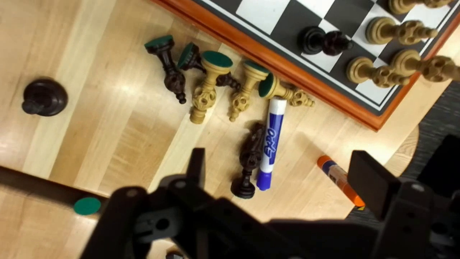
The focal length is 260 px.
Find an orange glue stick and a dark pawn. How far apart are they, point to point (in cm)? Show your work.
Orange glue stick: pixel (339, 180), depth ≈ 30.4 cm
Dark pawn: pixel (46, 97), depth ≈ 24.5 cm
Offset across the image ≈ 31.0 cm
Depth offset = 30.4 - 24.5 = 5.9 cm
Straight-line distance = √(offset across the image² + depth offset²) = √(31.0² + 5.9²) = 31.6 cm
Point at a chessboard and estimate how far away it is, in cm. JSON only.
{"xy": [346, 104], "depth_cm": 30.2}
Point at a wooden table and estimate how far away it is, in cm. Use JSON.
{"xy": [137, 140], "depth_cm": 29.1}
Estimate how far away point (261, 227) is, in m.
0.08
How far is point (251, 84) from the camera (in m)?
0.27
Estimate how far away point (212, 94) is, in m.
0.26
